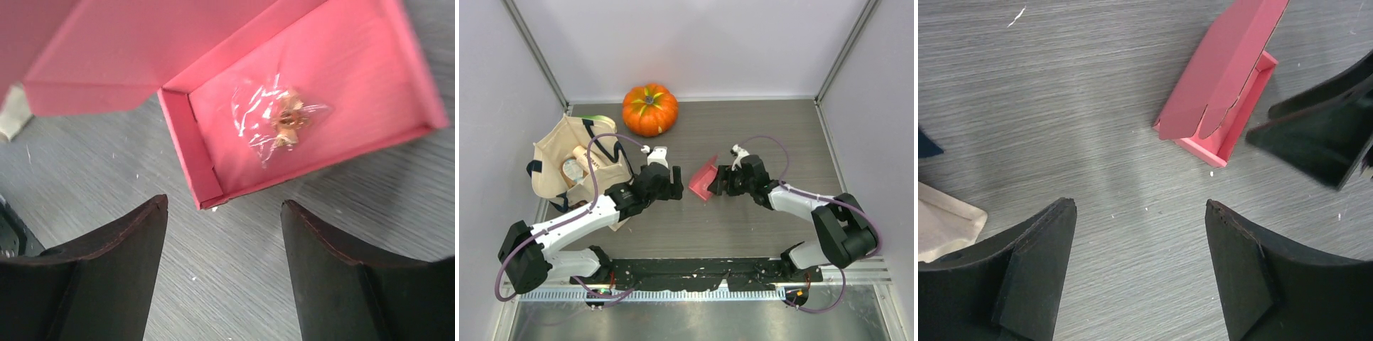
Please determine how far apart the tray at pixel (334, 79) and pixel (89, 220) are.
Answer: Close to 259 millimetres.
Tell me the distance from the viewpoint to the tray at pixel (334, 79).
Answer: 142 millimetres.
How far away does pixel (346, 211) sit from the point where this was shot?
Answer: It's about 147 millimetres away.
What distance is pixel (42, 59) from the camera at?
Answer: About 99 millimetres from the camera.
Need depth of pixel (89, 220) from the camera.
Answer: I'd say 281 millimetres.
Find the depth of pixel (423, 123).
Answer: About 125 millimetres.
